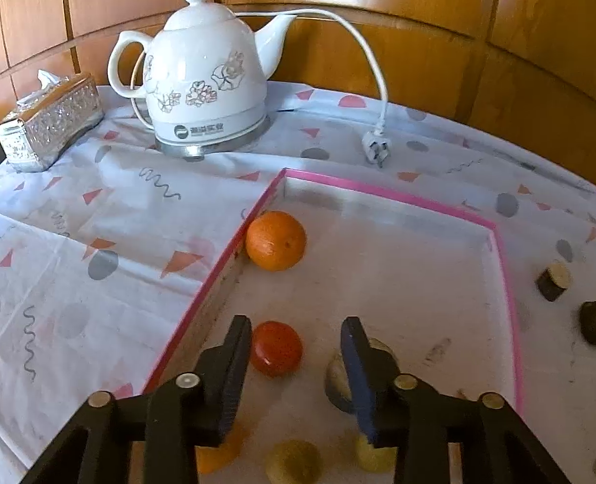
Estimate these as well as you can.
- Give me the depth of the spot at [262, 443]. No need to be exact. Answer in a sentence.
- The spot at [262, 443] is at a depth of 0.13 m.
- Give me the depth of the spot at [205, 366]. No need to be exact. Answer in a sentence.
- The spot at [205, 366] is at a depth of 0.08 m.
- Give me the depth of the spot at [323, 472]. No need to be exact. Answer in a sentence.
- The spot at [323, 472] is at a depth of 0.12 m.
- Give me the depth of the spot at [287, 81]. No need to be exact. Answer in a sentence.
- The spot at [287, 81] is at a depth of 0.41 m.
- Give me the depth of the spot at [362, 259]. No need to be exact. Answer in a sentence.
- The spot at [362, 259] is at a depth of 0.21 m.
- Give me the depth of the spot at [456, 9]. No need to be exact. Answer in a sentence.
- The spot at [456, 9] is at a depth of 0.27 m.
